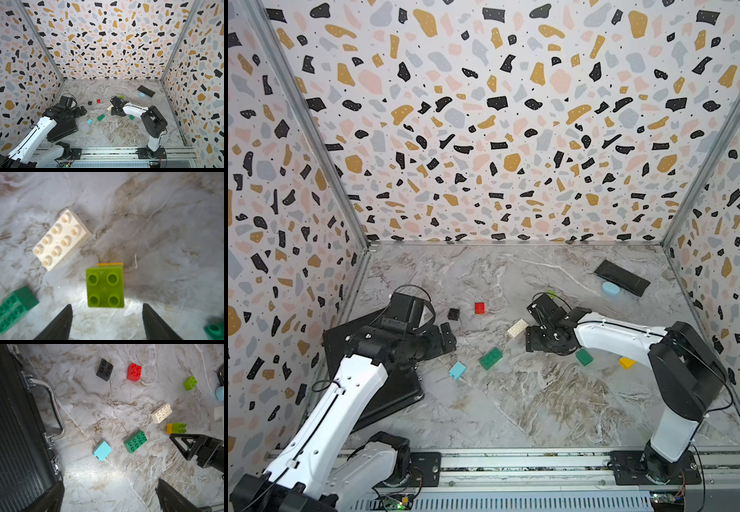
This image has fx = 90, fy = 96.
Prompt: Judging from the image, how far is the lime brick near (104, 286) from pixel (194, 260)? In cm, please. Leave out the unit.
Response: 10.1

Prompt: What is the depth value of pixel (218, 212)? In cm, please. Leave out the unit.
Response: 9.9

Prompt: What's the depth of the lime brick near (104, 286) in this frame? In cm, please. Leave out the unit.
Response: 7.7

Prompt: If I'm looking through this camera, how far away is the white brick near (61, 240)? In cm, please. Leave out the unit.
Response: 9.8

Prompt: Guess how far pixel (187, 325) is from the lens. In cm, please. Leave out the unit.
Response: 11.5

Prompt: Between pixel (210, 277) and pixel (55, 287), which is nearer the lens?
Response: pixel (210, 277)

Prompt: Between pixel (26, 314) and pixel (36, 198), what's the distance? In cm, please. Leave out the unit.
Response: 15.3

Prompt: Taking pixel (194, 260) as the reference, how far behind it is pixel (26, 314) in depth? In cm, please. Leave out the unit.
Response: 2.6

